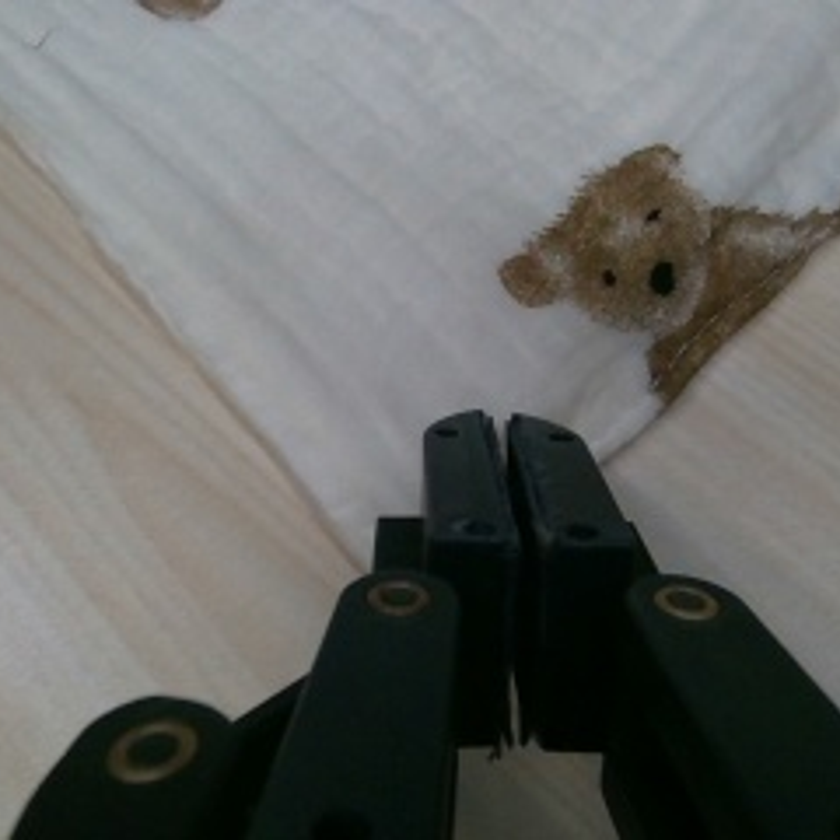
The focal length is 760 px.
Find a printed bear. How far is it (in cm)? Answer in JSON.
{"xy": [670, 264], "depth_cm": 13.0}
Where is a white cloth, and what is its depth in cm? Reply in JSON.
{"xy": [309, 155], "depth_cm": 14.2}
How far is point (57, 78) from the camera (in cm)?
15.1
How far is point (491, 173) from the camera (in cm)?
13.9
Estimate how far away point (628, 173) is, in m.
0.14
